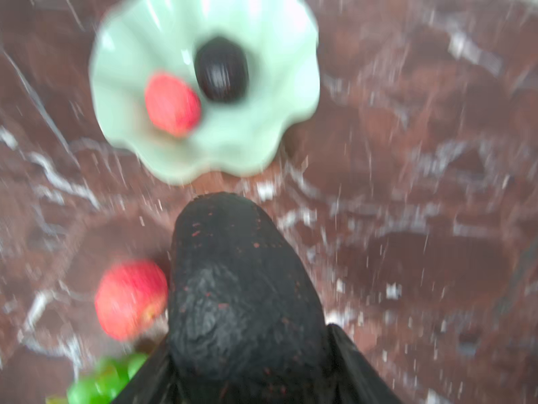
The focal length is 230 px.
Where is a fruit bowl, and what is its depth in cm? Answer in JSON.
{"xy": [152, 34], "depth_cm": 26.0}
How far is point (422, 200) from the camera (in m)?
0.242
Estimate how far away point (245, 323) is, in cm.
6.2
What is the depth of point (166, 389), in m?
0.071
